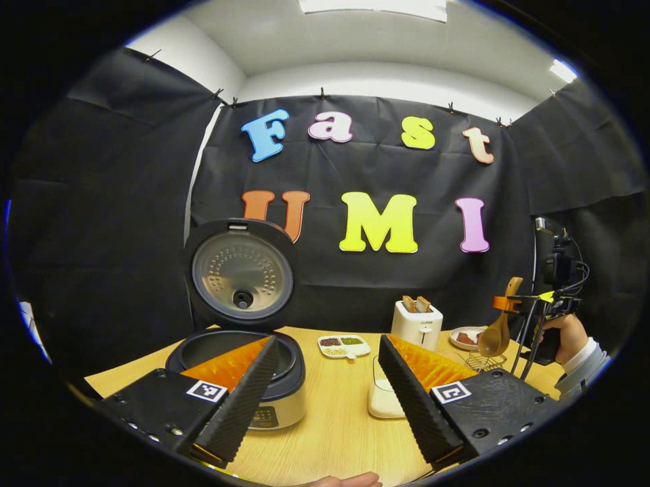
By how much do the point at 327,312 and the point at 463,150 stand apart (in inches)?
41.49

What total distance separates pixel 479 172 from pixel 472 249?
0.429m

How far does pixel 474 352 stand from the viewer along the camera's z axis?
0.439 meters

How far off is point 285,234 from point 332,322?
23.40 inches

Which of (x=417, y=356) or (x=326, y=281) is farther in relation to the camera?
(x=326, y=281)

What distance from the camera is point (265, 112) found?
0.922 meters

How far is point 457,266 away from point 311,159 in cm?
81.7

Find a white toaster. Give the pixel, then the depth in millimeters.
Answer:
(417, 323), 472 millimeters

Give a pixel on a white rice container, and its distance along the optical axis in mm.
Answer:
(383, 400), 287 mm

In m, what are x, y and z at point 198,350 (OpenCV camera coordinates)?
(-0.219, 0.202, 0.277)

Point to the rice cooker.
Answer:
(292,397)

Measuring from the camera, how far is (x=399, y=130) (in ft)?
2.786

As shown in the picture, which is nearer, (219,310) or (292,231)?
(219,310)

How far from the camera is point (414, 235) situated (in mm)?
816

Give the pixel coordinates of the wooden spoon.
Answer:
(492,338)

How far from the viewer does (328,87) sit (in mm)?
928

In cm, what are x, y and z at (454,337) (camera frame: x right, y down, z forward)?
(42.3, 35.6, 55.7)

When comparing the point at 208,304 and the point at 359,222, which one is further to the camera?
the point at 359,222

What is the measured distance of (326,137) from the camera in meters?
0.887

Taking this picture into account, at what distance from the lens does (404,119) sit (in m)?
0.849

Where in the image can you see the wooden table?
(339, 433)

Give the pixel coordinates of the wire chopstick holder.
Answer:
(483,363)

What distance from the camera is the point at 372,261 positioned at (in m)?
0.821
